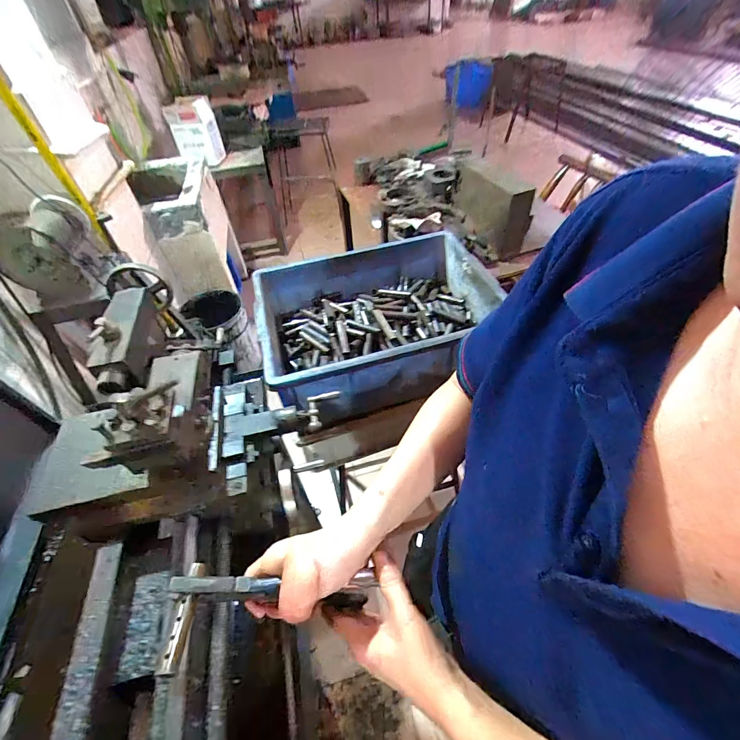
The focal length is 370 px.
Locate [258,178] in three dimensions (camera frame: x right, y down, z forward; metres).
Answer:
(-0.778, -1.335, 2.571)

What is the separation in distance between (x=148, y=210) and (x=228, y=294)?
1.508 ft

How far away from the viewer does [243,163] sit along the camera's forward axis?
7.745 feet

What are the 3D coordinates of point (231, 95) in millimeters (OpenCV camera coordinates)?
(-825, -1638, 2202)

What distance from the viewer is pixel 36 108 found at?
46.64 inches

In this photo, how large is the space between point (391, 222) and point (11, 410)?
0.96 meters

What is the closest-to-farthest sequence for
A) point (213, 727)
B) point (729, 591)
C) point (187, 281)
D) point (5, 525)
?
point (729, 591) → point (213, 727) → point (5, 525) → point (187, 281)

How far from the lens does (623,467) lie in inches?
6.71

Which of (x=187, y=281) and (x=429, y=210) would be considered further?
(x=187, y=281)

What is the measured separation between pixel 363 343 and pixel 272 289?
0.985 feet

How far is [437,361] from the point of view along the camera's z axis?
0.71 meters

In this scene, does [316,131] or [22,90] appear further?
[316,131]

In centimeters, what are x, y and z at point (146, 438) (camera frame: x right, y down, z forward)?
(-25.0, 7.6, 41.2)

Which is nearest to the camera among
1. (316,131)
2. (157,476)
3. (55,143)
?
(157,476)

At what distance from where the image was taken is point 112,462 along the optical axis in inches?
16.61

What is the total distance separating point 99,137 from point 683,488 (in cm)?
185.3

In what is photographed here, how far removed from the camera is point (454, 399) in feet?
1.32

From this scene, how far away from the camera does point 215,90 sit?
2165mm

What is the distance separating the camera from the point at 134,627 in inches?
17.48

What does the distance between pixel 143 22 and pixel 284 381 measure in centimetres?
257.0

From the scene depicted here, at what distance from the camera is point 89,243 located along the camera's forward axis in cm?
103.8

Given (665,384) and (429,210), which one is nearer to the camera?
(665,384)

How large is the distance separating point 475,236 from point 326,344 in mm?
710
